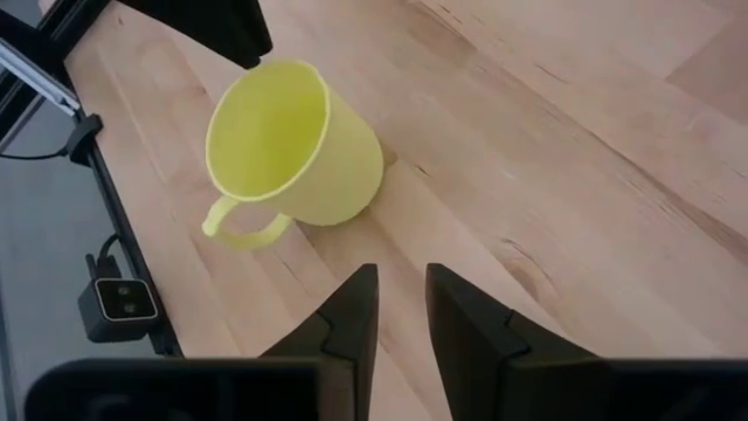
Query: If the gripper wants to steer clear of the handle, which way should it move laterally?
Result: right
Query: How should the gripper move sideways to line up with the mug: to the left or to the right?
Result: left
